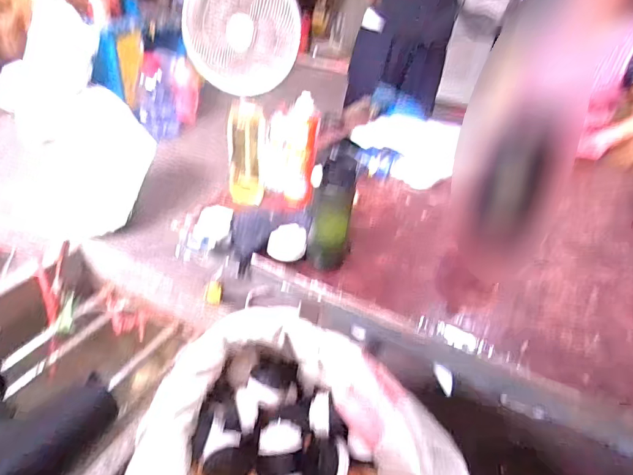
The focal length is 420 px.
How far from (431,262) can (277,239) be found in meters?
0.301

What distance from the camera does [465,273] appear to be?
0.804 meters

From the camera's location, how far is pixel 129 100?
8.629ft

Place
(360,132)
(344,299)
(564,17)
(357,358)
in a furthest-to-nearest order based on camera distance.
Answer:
(564,17), (360,132), (344,299), (357,358)

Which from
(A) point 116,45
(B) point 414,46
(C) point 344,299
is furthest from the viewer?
(A) point 116,45

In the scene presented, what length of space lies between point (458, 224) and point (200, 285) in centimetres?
57.1

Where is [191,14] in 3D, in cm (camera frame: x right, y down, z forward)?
(-37.4, -66.8, 127.2)

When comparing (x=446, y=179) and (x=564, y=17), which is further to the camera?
(x=564, y=17)

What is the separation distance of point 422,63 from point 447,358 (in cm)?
137.2

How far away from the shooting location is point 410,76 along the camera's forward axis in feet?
5.788

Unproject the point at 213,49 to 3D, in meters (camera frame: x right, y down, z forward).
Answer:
(-0.319, -0.586, 1.319)

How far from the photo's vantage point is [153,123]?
268.8cm

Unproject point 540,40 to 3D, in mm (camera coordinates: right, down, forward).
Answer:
(798, -700, 1507)

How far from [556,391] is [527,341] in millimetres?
81

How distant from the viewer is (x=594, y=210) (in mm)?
1024

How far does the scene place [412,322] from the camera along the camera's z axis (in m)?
0.693

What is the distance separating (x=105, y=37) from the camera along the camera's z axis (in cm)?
241.3

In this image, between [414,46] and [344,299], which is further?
[414,46]

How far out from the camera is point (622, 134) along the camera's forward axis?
54.35 inches

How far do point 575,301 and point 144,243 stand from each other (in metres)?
1.548

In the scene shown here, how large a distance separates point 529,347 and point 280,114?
63.3 cm

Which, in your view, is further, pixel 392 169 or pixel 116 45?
pixel 116 45

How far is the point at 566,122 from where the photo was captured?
1.439 m
